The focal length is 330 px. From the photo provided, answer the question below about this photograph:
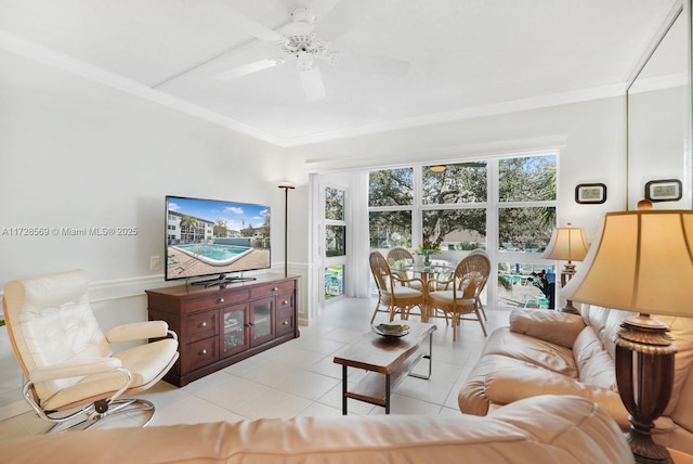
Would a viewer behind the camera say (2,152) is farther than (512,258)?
No

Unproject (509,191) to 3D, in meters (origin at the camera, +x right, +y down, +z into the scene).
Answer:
(2.60, -0.65, 5.19)

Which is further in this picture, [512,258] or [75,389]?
[512,258]

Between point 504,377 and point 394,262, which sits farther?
point 394,262

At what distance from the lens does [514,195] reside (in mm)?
5156

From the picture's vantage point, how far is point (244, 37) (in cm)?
227

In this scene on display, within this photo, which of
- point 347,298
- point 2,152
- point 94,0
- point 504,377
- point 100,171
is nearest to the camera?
point 504,377

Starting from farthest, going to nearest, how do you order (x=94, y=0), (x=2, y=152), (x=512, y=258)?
(x=512, y=258), (x=2, y=152), (x=94, y=0)

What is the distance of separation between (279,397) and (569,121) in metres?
3.65

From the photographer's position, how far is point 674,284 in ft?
3.17

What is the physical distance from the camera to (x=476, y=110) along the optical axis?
352cm

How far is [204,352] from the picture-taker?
9.65ft

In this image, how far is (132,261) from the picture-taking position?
118 inches

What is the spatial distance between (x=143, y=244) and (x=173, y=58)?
1669 millimetres

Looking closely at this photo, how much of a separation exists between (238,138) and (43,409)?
310 centimetres

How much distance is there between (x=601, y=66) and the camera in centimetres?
268

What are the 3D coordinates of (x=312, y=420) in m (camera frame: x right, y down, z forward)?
(-0.06, 0.31, 0.53)

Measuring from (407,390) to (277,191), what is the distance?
3.12m

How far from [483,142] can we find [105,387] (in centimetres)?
381

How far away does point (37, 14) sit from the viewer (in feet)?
6.64

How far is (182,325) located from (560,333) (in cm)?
306

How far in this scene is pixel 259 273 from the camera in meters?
4.32

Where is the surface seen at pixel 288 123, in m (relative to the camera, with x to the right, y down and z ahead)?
(-0.72, -1.35, 4.03)
